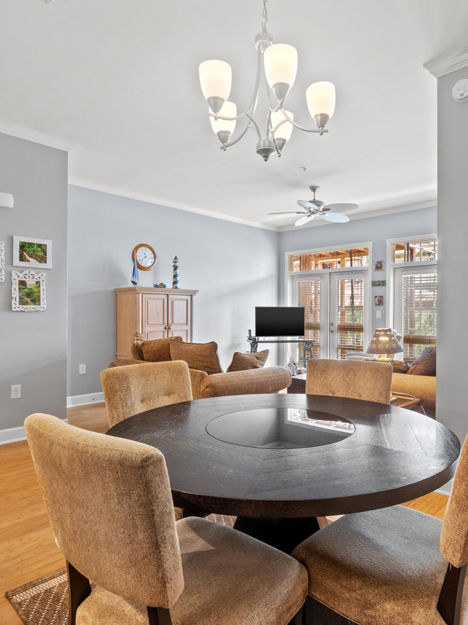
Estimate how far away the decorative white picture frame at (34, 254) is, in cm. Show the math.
Edge pixels: (12, 252), (52, 252)
Real size ≈ 40.2 cm
Size in the image = 52 - 12 = 40 px
Focal length ≈ 390 px
Depth = focal length · real size / size in the image = 390 · 40.2 / 40 = 392.0 cm
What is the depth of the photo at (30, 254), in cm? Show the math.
Edge pixels: (12, 252), (52, 252)
Real size ≈ 40.3 cm
Size in the image = 52 - 12 = 40 px
Depth = focal length · real size / size in the image = 390 · 40.3 / 40 = 392.9 cm
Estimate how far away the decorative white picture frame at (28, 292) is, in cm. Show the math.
Edge pixels: (28, 270), (28, 310)
Real size ≈ 40.5 cm
Size in the image = 310 - 270 = 40 px
Depth = focal length · real size / size in the image = 390 · 40.5 / 40 = 394.9 cm
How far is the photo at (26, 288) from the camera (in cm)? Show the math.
Edge pixels: (28, 269), (28, 310)
Real size ≈ 40.8 cm
Size in the image = 310 - 269 = 41 px
Depth = focal length · real size / size in the image = 390 · 40.8 / 41 = 388.1 cm
